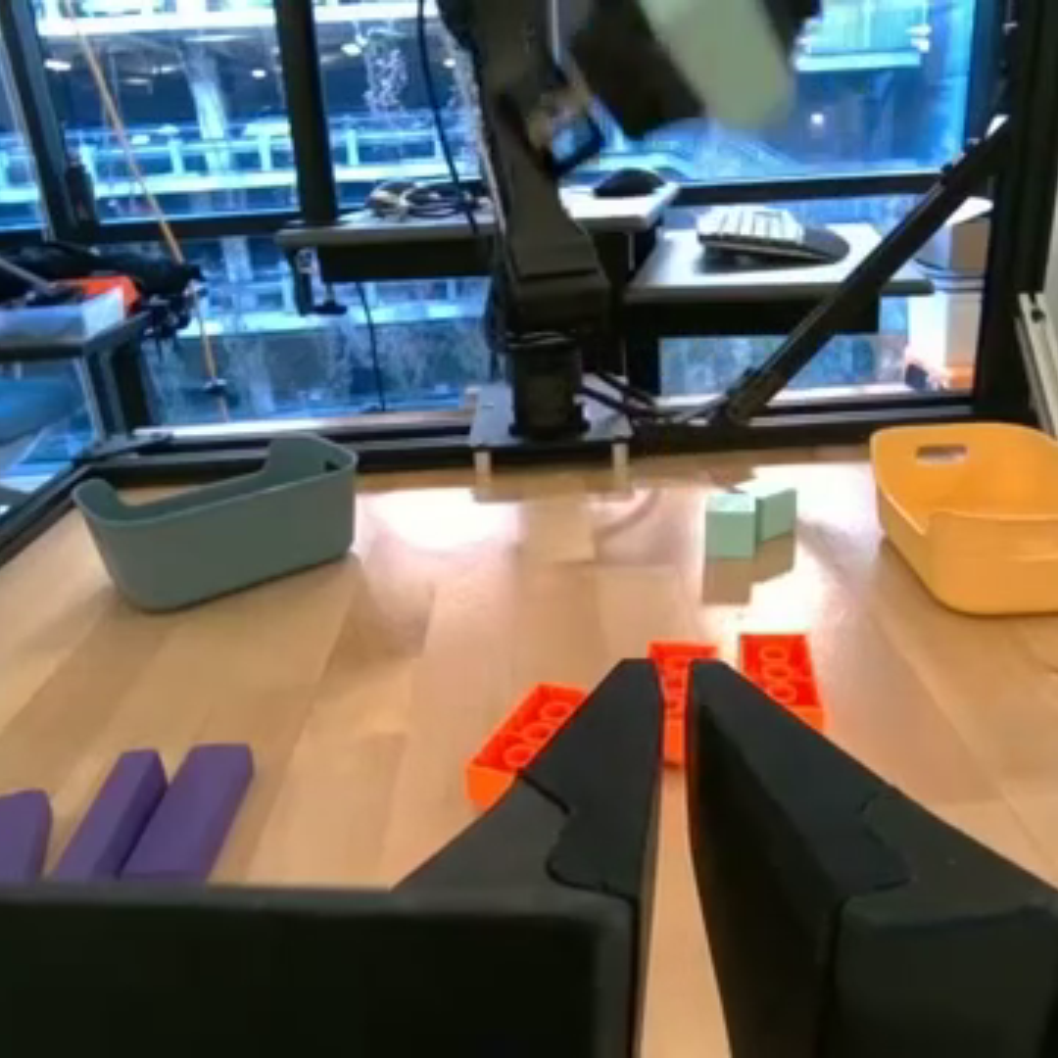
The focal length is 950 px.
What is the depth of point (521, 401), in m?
0.744
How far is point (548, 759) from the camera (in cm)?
7.8
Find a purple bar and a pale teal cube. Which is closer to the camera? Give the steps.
Purple bar: pixel (180, 841), depth ≈ 34.1 cm
Pale teal cube: pixel (730, 509), depth ≈ 56.8 cm
Depths: 34.1 < 56.8
Closer: purple bar
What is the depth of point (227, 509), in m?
0.537
